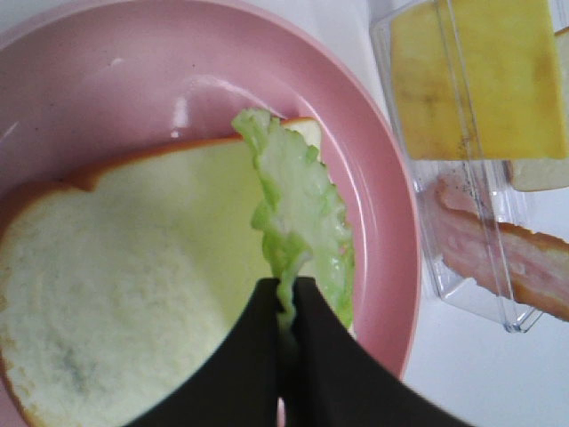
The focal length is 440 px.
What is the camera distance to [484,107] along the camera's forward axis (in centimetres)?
20.5

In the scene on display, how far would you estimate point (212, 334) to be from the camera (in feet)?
0.510

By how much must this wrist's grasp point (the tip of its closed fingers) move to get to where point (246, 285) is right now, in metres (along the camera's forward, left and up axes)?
(0.042, 0.013, -0.002)

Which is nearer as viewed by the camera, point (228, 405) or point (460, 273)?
point (228, 405)

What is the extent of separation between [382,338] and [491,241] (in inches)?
2.95

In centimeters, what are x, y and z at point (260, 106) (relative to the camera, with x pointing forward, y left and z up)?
(19.5, 1.0, 3.9)

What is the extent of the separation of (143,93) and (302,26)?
92 mm

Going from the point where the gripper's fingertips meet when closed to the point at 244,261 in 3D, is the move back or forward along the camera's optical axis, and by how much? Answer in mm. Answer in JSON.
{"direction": "forward", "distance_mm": 41}

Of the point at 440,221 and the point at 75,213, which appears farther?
the point at 440,221

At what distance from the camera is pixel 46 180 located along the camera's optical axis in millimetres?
144

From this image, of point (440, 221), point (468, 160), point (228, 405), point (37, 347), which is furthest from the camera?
point (440, 221)

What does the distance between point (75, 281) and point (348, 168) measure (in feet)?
0.437

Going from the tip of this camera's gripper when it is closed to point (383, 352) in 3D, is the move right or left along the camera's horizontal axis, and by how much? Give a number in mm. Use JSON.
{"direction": "right", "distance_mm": 50}

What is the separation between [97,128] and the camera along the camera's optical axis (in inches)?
6.13

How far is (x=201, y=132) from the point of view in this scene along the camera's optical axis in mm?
180

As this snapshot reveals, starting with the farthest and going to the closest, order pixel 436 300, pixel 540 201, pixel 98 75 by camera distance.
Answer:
1. pixel 540 201
2. pixel 436 300
3. pixel 98 75

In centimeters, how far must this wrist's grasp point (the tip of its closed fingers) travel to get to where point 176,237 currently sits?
4.7

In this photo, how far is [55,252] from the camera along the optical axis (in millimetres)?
129

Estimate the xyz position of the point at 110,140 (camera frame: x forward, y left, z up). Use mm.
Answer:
(159, 62, 19)

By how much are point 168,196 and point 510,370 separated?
0.315 m

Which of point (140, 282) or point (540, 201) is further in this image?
point (540, 201)

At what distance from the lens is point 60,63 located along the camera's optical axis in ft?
0.458

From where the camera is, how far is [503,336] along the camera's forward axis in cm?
33.0

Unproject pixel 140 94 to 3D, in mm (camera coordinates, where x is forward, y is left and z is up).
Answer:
(165, 53, 37)

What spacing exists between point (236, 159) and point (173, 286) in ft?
0.164

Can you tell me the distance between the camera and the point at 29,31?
0.120 m

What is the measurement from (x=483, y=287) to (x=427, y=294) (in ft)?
0.123
